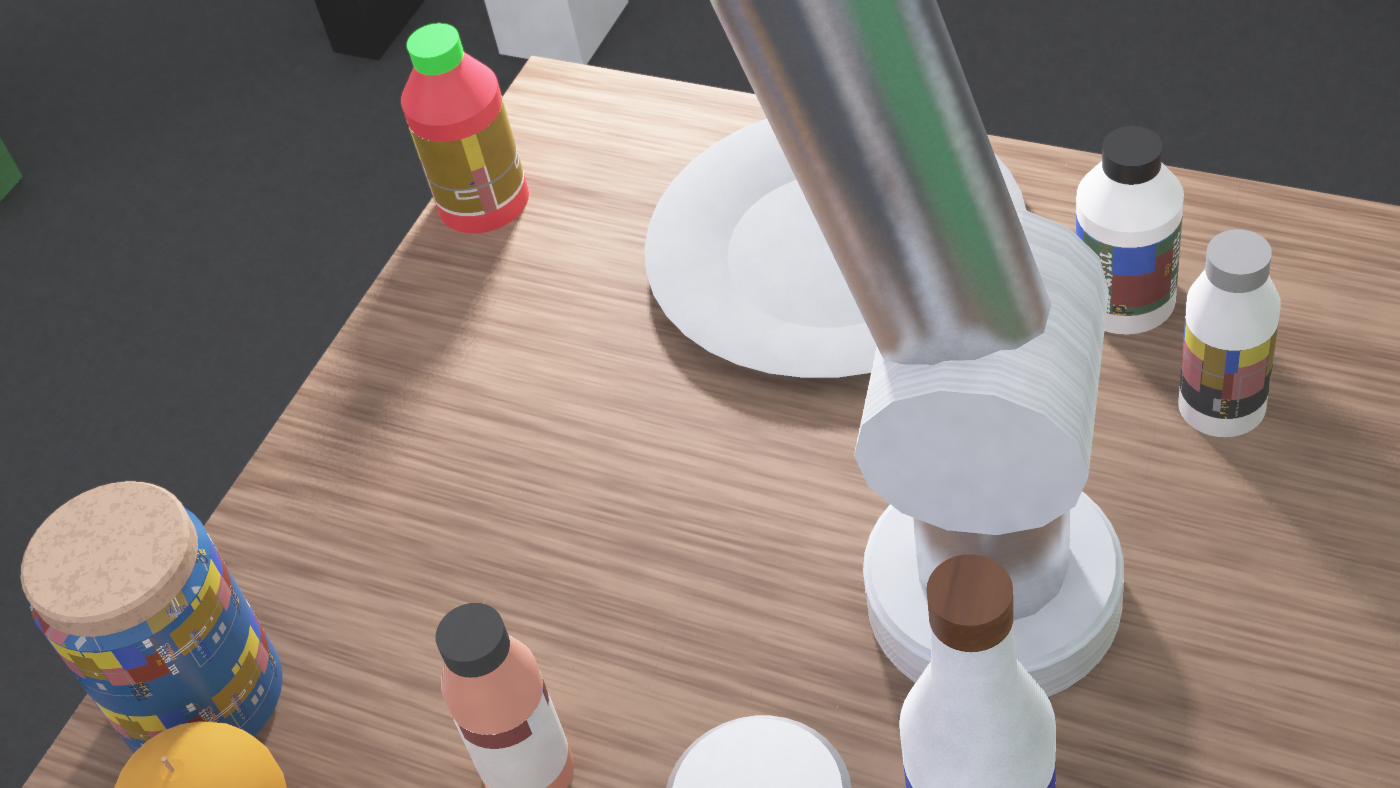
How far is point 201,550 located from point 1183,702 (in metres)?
0.462

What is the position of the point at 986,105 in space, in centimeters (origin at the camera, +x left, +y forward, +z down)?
(-39.0, 252.3, -39.3)

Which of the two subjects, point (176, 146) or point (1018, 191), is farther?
point (176, 146)

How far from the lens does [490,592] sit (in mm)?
963

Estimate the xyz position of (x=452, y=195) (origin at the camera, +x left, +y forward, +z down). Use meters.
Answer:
(0.149, 1.118, -0.120)

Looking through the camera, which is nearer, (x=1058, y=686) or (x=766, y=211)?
(x=1058, y=686)

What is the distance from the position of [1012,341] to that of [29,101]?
2436mm

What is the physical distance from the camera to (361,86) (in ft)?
9.000

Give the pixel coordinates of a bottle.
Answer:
[1229,337]

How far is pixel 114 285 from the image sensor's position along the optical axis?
8.327 ft

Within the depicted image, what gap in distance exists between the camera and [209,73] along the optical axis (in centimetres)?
281.6

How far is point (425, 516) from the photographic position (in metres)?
1.002

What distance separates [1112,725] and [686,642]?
0.691 feet

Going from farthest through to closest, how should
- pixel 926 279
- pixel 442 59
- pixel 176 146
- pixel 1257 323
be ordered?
pixel 176 146 → pixel 442 59 → pixel 1257 323 → pixel 926 279

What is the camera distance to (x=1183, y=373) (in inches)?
37.45

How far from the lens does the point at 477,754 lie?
84.3 centimetres

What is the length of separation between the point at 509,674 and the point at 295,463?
28.4 cm

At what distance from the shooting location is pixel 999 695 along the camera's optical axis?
2.217 ft
